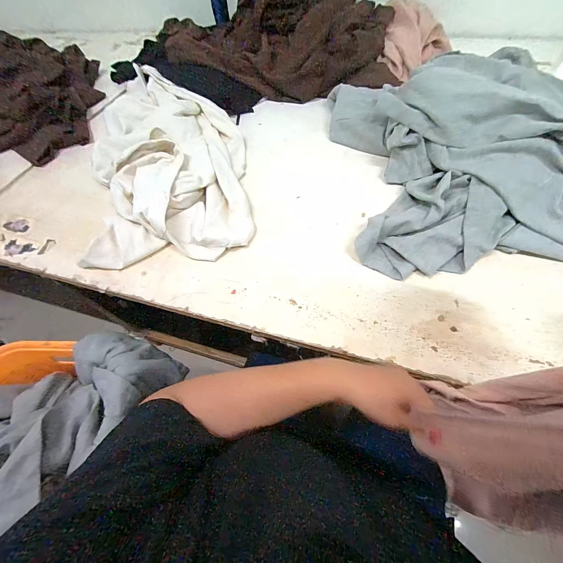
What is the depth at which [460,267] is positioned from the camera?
42.4cm

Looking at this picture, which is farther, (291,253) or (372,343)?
(291,253)

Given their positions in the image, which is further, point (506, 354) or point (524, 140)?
point (524, 140)

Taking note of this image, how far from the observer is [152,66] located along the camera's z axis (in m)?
0.743

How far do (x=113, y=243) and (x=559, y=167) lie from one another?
763mm

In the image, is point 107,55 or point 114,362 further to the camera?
point 107,55

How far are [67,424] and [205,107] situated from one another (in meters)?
0.775

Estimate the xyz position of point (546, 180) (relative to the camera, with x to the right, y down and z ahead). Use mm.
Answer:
(434, -165, 435)

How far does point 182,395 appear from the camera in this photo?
0.303 m

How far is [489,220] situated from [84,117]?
1025 millimetres

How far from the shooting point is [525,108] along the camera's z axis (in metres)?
0.444

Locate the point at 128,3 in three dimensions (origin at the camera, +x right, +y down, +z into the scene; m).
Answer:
(-0.737, -1.338, 1.281)

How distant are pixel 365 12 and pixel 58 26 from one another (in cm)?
139.9

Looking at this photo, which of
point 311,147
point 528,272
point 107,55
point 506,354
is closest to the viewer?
point 506,354

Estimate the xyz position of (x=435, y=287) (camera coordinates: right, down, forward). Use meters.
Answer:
(0.241, 0.009, 0.416)

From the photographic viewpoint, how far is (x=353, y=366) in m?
0.322

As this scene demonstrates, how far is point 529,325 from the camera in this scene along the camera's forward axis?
37.3 cm

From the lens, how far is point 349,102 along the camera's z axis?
0.621 metres

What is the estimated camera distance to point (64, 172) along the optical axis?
2.097 ft

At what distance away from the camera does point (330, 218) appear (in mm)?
517

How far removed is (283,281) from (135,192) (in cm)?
32.7

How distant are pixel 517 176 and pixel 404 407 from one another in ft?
1.441

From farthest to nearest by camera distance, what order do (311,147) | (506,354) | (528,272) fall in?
(311,147), (528,272), (506,354)
